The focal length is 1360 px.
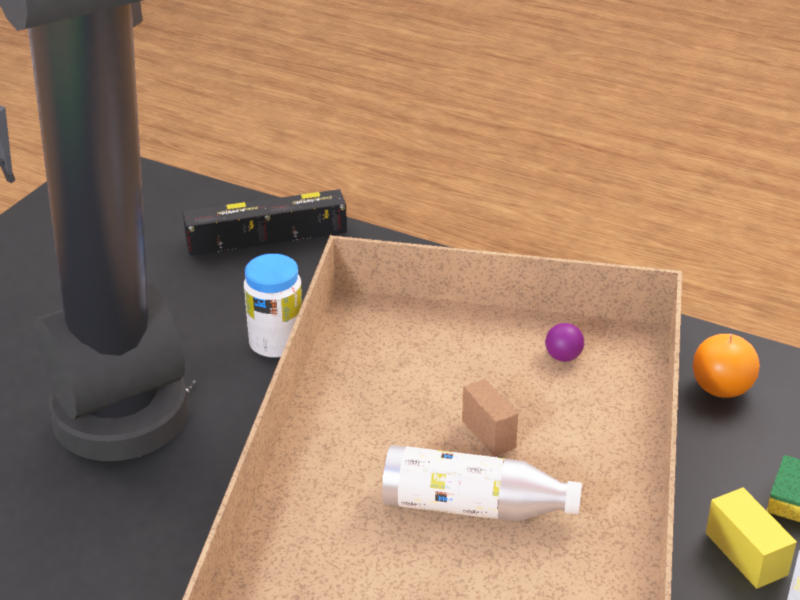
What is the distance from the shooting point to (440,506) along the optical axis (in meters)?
1.289

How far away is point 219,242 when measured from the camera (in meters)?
1.670

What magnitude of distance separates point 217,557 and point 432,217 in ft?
6.782

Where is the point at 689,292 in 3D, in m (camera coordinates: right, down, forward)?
(0.633, -0.016, 2.979)

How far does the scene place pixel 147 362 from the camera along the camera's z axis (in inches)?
52.96

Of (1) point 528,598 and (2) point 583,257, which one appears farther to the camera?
(2) point 583,257

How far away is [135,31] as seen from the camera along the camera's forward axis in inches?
158.93

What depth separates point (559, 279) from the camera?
1.543 meters

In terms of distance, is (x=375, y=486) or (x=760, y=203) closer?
(x=375, y=486)

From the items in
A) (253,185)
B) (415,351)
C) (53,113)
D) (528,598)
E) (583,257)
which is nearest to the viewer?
(53,113)

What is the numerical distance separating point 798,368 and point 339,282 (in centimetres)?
52.8

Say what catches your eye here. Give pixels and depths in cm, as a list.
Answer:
- block [750,537]: 123.2 cm
- box [489,417]: 135.8 cm

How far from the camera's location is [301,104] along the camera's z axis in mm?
3672

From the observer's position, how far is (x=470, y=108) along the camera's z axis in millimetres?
3649

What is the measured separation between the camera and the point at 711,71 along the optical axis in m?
3.813

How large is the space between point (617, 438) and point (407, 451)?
0.237 metres

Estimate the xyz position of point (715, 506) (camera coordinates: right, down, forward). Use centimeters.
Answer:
(29.3, 19.2, 126.7)

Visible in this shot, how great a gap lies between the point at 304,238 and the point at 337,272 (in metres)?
0.121
